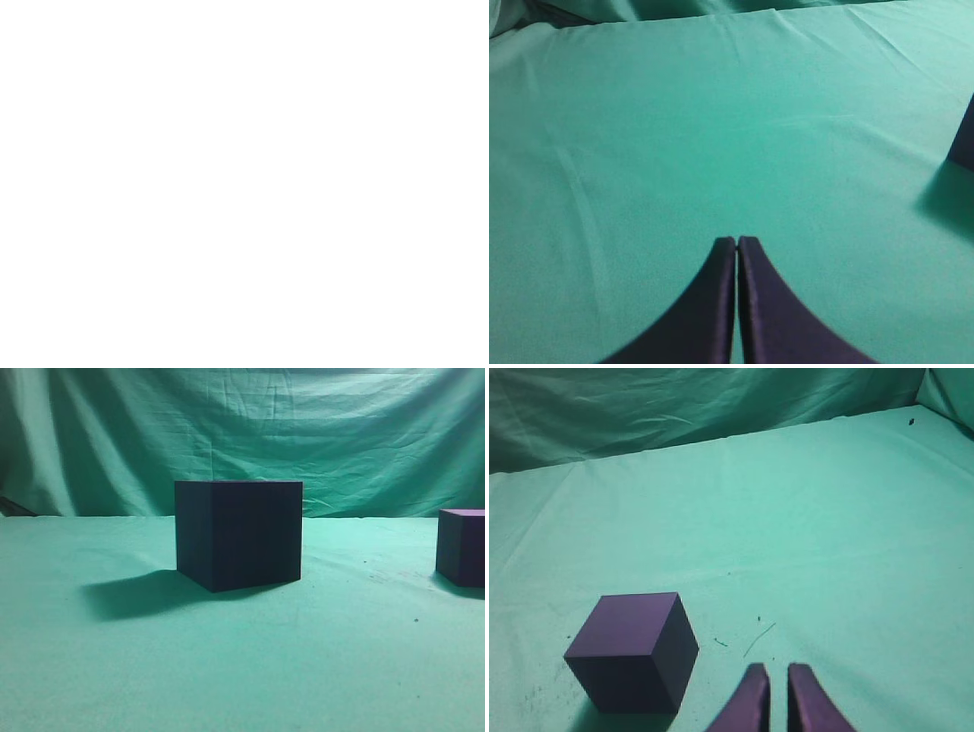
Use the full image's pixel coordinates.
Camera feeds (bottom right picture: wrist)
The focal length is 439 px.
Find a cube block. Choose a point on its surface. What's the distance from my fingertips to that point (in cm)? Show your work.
Where the fingertips would meet: at (773, 659), depth ~ 12.1 cm
Cube block: at (632, 650), depth ~ 24.6 cm
Ahead = object depth - fingertip depth = 24.6 - 12.1 = 12.5 cm
Right of the fingertips ~ -7.9 cm
Down from the fingertips ~ 2.1 cm
Total distance = sqrt(ahead**2 + right**2 + down**2) = sqrt(12.5**2 + (-7.9)**2 + 2.1**2) = 14.9 cm
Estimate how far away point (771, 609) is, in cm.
34.0
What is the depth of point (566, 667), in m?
0.327
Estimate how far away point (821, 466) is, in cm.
52.7
